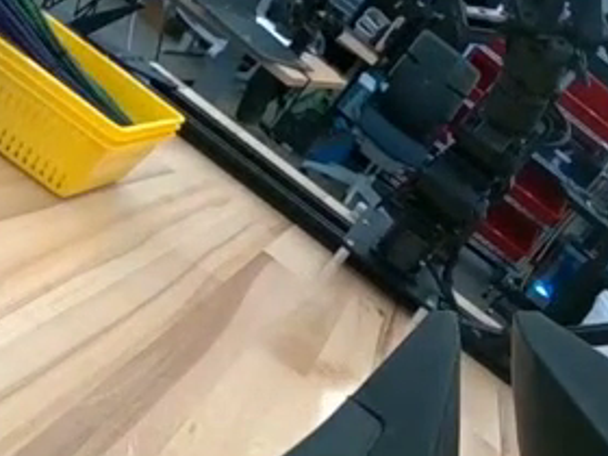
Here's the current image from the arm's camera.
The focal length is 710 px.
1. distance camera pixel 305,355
54.2 centimeters
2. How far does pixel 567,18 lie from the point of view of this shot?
58.6 centimeters
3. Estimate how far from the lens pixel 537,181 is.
442.5 centimeters
